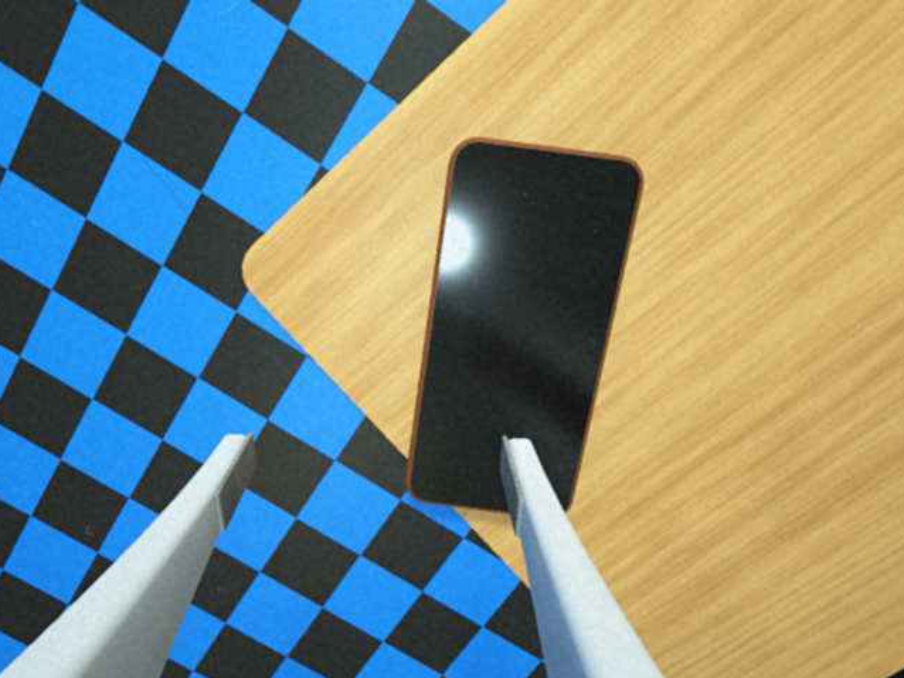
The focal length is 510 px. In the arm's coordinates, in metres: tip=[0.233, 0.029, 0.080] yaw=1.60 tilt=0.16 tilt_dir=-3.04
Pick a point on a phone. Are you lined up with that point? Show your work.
Phone: pixel (519, 315)
Where the gripper would land: (398, 357)
Gap right in the picture: about 0.048 m
Gap up in the picture: about 0.020 m
Picture right, in the arm's axes = (cos(yaw), sin(yaw)) = (cos(1.60), sin(1.60)) = (-0.029, 1.000)
Picture up, in the arm's axes = (-sin(yaw), cos(yaw)) = (-1.000, -0.029)
Move = gap right * picture right + gap up * picture up = 0.048 * (-0.029, 1.000) + 0.020 * (-1.000, -0.029) = (-0.021, 0.047) m
Target = tip + move = (0.233, 0.029) + (-0.021, 0.047) = (0.212, 0.076) m
Length of the move = sqrt((-0.021)^2 + 0.047^2) = 0.051 m
Lined up (within 0.02 m)? 0.051 >= 0.02, so no
